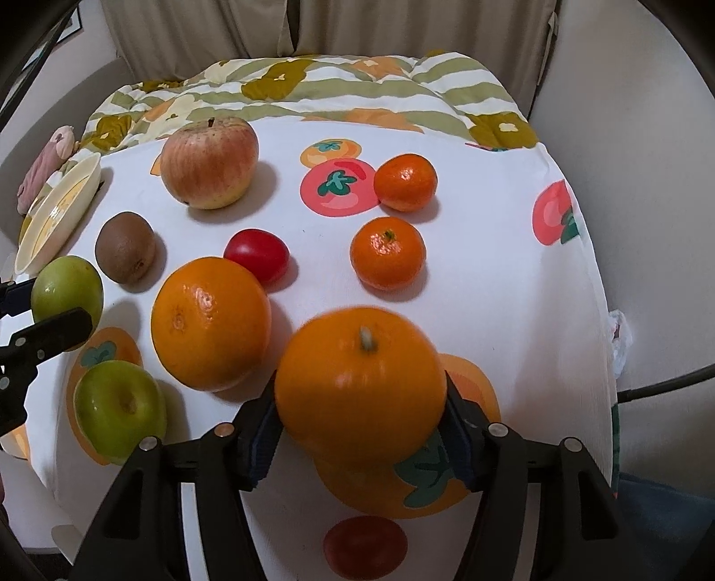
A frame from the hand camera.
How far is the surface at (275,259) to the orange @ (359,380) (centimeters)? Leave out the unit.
8.1
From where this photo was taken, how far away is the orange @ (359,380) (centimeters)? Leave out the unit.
7.7
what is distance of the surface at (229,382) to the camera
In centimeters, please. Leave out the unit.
10.0
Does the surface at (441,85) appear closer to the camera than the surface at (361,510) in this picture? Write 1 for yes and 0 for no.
0
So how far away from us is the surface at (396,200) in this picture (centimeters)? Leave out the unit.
15.1
